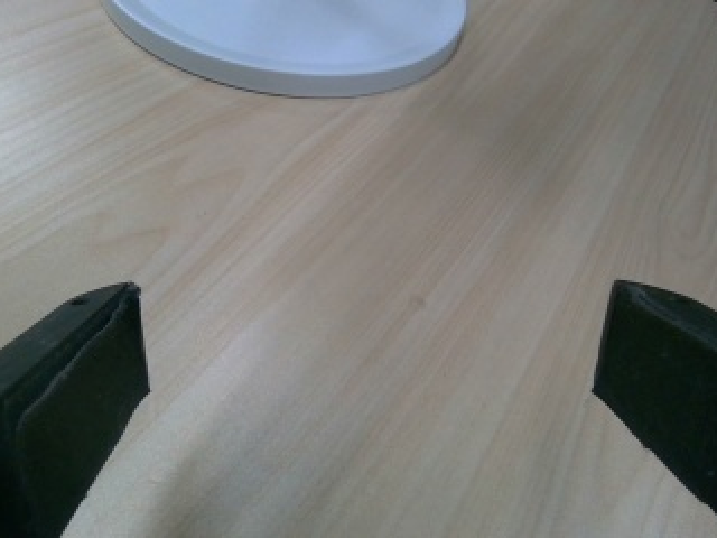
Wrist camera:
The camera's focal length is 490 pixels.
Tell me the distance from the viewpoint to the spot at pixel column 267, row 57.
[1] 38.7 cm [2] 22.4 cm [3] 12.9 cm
[2]
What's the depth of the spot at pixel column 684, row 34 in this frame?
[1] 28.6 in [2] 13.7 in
[2]
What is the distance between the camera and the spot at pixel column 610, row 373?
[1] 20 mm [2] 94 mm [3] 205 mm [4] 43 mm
[2]
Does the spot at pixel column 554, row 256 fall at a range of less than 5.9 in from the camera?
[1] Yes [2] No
[2]
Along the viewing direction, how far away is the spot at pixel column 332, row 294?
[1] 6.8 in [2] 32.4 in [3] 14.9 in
[1]
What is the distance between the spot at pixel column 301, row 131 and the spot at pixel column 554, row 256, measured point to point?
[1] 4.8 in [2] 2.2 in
[1]
